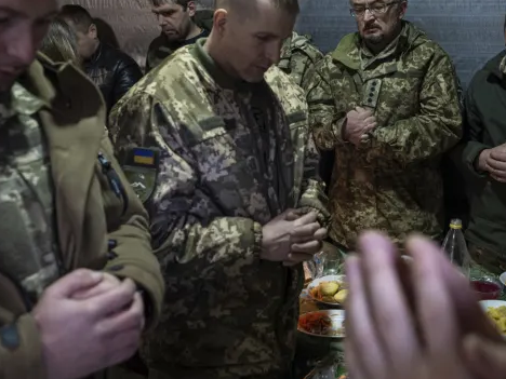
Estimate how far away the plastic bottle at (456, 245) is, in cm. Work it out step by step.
Edge pixels: (452, 219), (469, 278)
Real size ≈ 27.2 cm
Size in the image = √((469 − 452)² + (278 − 219)²) = 61 px
Focal length ≈ 570 px
Distance from the camera = focal length × real size / size in the image = 570 × 27.2 / 61 = 254.2 cm
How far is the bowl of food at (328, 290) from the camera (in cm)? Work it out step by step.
Edge pixels: (304, 290), (347, 290)
Real size ≈ 18.8 cm
Size in the image = 347 − 304 = 43 px
Distance from the camera = focal length × real size / size in the image = 570 × 18.8 / 43 = 249.2 cm
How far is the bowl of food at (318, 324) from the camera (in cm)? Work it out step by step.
Edge pixels: (297, 322), (343, 325)
Real size ≈ 18.2 cm
Size in the image = √((343 − 297)² + (325 − 322)²) = 46 px
Distance from the camera = focal length × real size / size in the image = 570 × 18.2 / 46 = 225.5 cm
